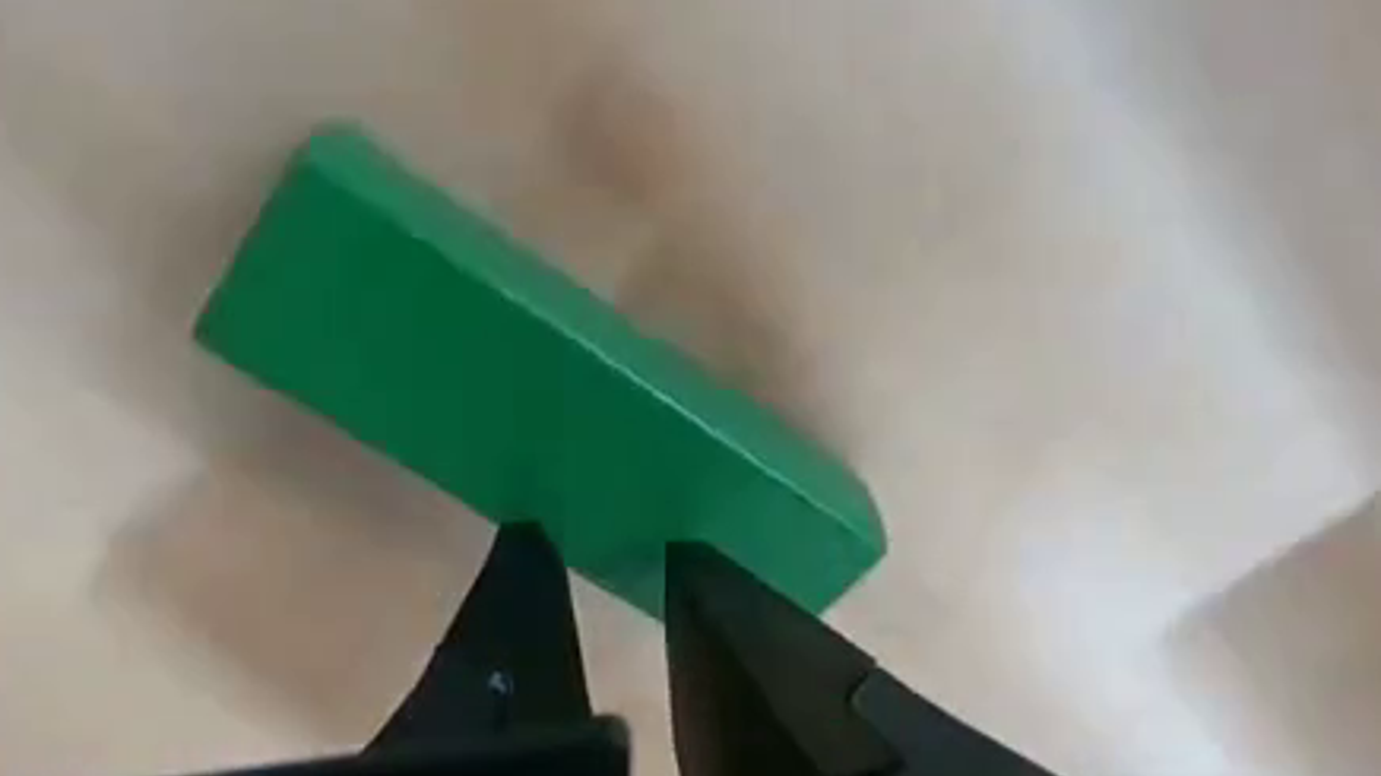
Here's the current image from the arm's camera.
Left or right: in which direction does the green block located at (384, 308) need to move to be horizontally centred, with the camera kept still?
right

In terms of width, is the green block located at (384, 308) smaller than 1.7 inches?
yes

